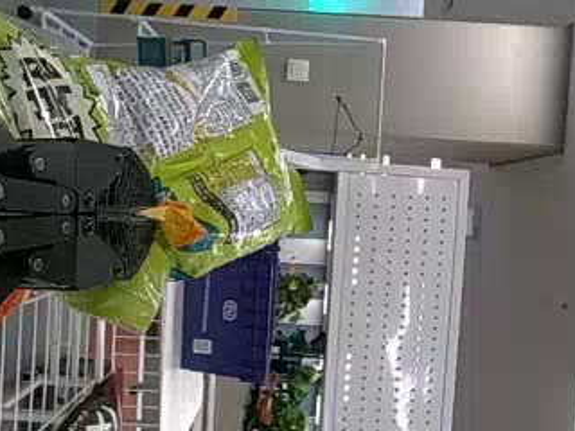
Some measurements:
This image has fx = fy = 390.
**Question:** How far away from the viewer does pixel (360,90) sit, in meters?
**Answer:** 2.188 meters.

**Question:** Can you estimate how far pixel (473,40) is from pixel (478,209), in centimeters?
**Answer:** 142.2 centimeters.

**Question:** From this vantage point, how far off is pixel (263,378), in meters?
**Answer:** 1.417 meters.

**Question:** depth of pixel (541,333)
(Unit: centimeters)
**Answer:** 223.6 centimeters.

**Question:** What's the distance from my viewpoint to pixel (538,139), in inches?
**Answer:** 84.9 inches.

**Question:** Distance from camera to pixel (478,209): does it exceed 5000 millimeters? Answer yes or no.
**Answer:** No.

